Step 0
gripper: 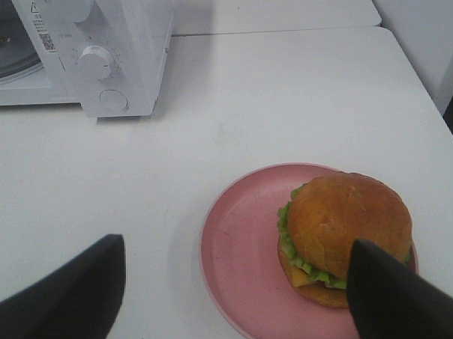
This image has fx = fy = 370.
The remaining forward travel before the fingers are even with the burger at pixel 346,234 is 14.7 centimetres.
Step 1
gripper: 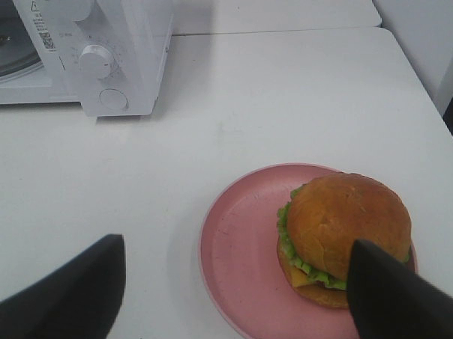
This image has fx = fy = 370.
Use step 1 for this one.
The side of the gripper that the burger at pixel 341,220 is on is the right.
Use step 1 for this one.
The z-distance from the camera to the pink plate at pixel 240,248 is 38.0 centimetres.
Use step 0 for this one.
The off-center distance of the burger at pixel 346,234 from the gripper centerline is 8.5 centimetres to the right.
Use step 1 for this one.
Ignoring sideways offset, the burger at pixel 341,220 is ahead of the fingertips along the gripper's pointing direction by 15.5 centimetres.
